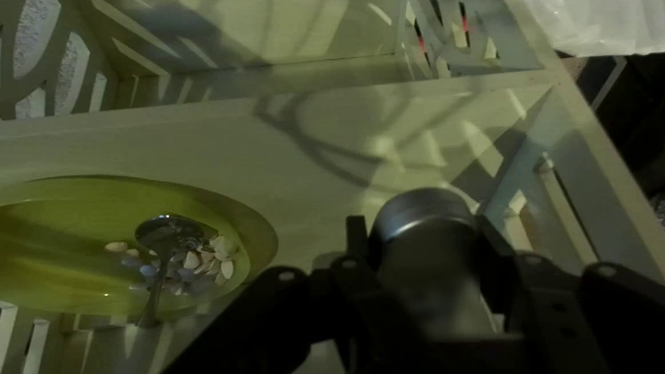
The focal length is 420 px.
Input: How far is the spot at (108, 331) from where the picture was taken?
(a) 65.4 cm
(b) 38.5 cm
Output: (b) 38.5 cm
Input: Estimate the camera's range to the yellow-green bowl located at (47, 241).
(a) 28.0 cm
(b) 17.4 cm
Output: (a) 28.0 cm
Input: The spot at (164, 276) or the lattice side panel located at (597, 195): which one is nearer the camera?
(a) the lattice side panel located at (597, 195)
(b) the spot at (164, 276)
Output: (a) the lattice side panel located at (597, 195)
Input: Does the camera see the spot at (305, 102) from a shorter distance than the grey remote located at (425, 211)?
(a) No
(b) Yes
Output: (a) No
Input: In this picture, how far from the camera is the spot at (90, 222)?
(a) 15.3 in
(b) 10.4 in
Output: (b) 10.4 in
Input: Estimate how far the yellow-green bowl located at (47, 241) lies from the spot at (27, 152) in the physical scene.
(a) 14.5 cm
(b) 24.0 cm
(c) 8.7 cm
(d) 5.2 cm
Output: (c) 8.7 cm
